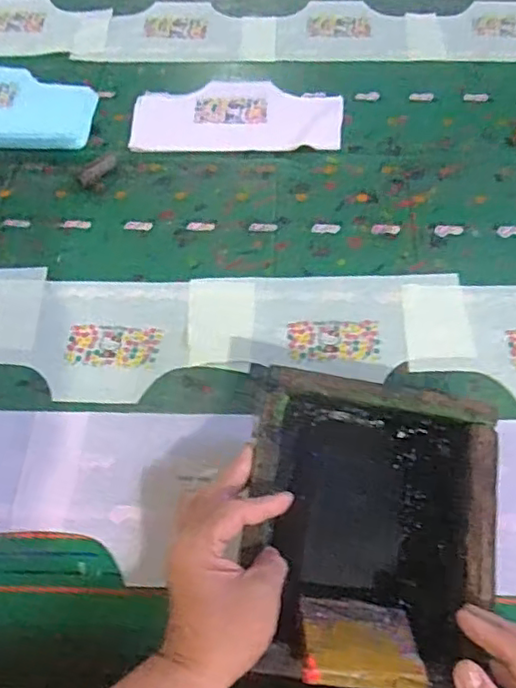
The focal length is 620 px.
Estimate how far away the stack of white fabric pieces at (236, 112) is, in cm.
87.8
